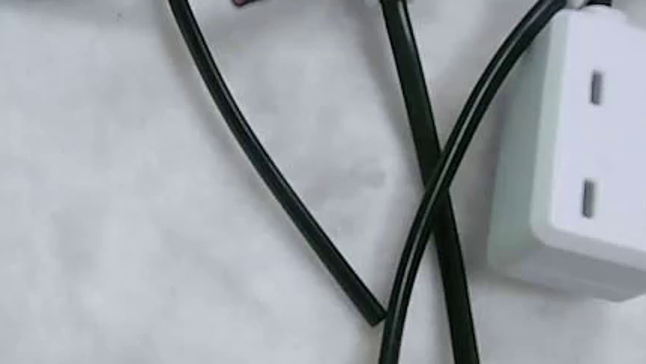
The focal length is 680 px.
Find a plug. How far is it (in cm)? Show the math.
Location: (595, 187)
Endpoints: (585, 293), (619, 13)
Size in the image = sqrt((619 - 585)^2 + (293 - 13)^2) = 282 px
Actual size ≈ 5.1 cm
Depth = focal length * actual size / size in the image = 680 * 5.1 / 282 = 12.3 cm
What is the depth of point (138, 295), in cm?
13.4
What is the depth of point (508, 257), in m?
0.12
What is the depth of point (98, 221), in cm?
13.6
